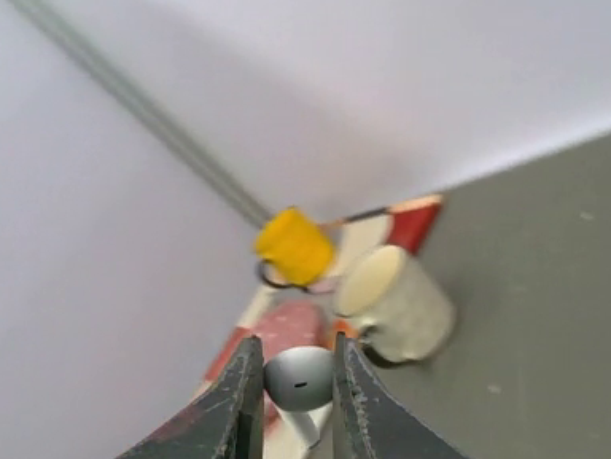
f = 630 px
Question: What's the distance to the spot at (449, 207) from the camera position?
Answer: It's roughly 75.5 cm from the lens.

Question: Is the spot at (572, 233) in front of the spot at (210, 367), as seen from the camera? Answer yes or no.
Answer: Yes.

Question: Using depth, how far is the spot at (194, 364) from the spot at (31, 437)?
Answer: Just about 25.0 cm.

